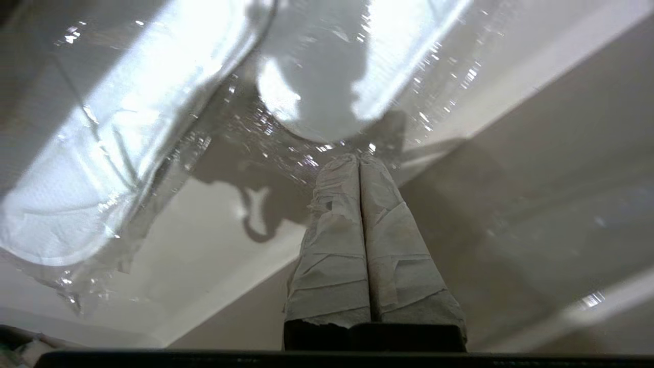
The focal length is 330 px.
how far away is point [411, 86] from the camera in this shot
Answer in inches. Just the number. 8.4
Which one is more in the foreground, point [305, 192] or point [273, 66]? point [273, 66]
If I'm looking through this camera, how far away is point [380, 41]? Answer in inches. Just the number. 7.6
